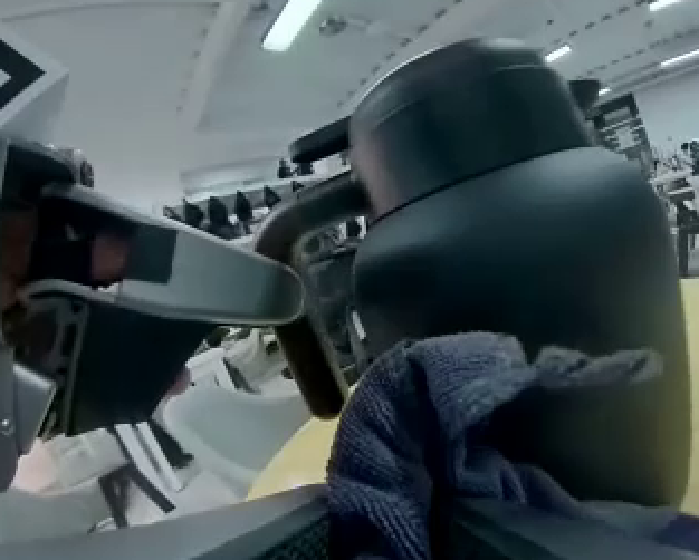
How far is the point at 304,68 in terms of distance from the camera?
302.0cm

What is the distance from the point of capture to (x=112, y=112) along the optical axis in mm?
2490

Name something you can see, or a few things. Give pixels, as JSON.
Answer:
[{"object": "kettle", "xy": [516, 246]}, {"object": "dark blue cloth", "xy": [427, 474]}]

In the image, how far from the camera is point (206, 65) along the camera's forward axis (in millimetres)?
2319

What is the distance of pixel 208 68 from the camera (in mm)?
2313

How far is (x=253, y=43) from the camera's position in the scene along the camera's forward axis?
2.437m

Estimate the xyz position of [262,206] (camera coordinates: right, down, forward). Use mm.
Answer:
(-760, -643, 2920)

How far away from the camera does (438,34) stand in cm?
285.1

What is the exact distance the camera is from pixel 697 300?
260mm

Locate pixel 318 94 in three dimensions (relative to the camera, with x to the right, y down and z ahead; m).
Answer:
(-0.381, -2.075, 3.593)

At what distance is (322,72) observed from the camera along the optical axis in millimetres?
3188
